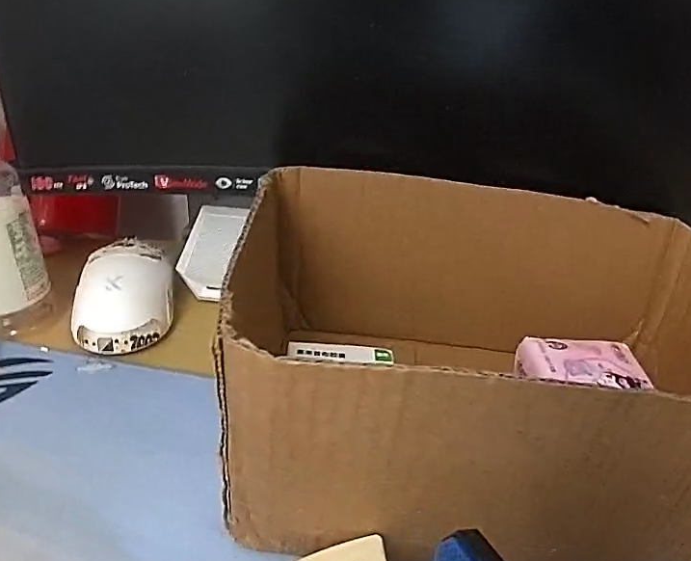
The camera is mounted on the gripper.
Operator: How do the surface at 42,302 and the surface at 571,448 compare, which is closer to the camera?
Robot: The surface at 571,448
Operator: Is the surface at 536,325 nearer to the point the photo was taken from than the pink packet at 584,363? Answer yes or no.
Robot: No
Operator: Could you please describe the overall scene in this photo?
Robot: The photo shows a desk with an open cardboard box in front of a dark monitor. A computer mouse and a partly visible bottle are to the left of the box, and a light blue mat covers part of the desk. Parts of a pale yellow object and a dark blue object show at the bottom edge.
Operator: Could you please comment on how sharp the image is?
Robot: The image is somewhat soft, with fine details and small print looking blurry.
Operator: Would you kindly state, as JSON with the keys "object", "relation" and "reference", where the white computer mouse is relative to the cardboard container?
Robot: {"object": "white computer mouse", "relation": "to the left of", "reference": "cardboard container"}
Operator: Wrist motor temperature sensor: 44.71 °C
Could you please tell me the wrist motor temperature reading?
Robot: The wrist motor temperature reading is 44.71 °C.
